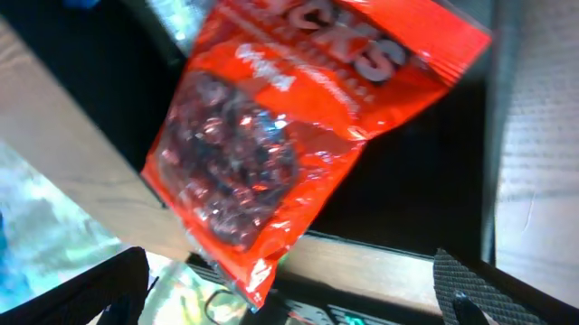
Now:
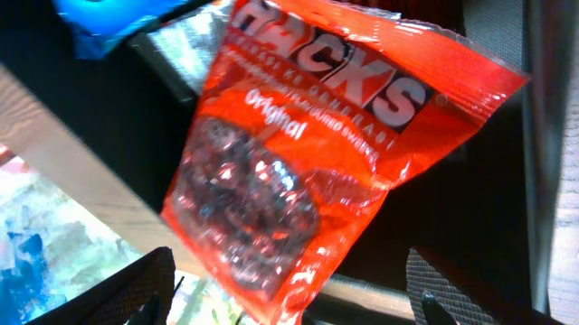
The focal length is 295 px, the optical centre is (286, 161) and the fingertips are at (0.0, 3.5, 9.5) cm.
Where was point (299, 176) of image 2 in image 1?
[283, 128]
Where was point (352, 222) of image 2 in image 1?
[330, 171]
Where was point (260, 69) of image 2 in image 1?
[252, 24]
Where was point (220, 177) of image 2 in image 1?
[205, 131]
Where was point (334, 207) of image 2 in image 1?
[314, 157]
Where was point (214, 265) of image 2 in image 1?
[194, 221]
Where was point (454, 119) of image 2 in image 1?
[427, 79]
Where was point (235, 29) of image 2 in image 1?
out of view
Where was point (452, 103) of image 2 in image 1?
[427, 64]
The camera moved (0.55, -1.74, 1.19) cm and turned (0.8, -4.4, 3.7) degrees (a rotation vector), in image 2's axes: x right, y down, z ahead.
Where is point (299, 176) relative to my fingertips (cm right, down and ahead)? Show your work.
Same point in image 1: (283, 128)
Lens distortion: small
Corrected for the turn = (283, 128) rotated by (-0.8, 4.4, -3.7) degrees = (304, 132)
Parallax in y = 132 − 176 = -44 px
Pixels from centre = 132 − 161 = -29 px
Depth = (focal length × move down − pixels from centre × move ahead) / parallax = (295 × (-1.74) − (-29) × 1.19) / (-44) = (-513.3 − (-34.51)) / (-44) = -478.79 / (-44) = 10.9 cm
Right of the camera = (x − centre x) × depth / focal length = (299 − 286) × 10.9 / 295 = 0.5 cm
Down from the camera = (y − centre y) × depth / focal length = (176 − 161) × 10.9 / 295 = 0.6 cm
From the fingertips = (right, down, depth) − fingertips = (0.5, 0.6, 10.9) − (0.0, 3.5, 9.5) = (0.5, -2.9, 1.4) cm
Between the fingers? no
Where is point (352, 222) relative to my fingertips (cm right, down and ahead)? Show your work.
Same point in image 1: (330, 171)
Lens distortion: small
Corrected for the turn = (330, 171) rotated by (-0.8, 4.4, -3.7) degrees = (354, 172)
Parallax in y = 172 − 222 = -50 px
Pixels from centre = 172 − 161 = 11 px
Depth = (focal length × move down − pixels from centre × move ahead) / parallax = (295 × (-1.74) − 11 × 1.19) / (-50) = (-513.3 − 13.09) / (-50) = -526.39 / (-50) = 10.5 cm
Right of the camera = (x − centre x) × depth / focal length = (352 − 286) × 10.5 / 295 = 2.3 cm
Down from the camera = (y − centre y) × depth / focal length = (222 − 161) × 10.5 / 295 = 2.2 cm
From the fingertips = (right, down, depth) − fingertips = (2.3, 2.2, 10.5) − (0.0, 3.5, 9.5) = (2.3, -1.3, 1.0) cm
Between the fingers? maybe
